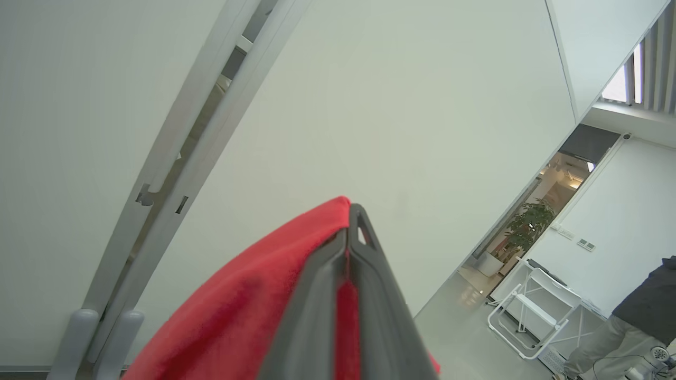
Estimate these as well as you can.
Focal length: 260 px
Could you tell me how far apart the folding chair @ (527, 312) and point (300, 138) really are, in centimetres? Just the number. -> 292.2
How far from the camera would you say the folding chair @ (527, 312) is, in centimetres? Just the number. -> 235.0
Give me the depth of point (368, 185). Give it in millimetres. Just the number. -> 577
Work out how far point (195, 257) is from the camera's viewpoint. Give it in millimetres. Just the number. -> 476
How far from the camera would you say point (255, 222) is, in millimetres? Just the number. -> 499
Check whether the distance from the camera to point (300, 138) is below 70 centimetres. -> yes
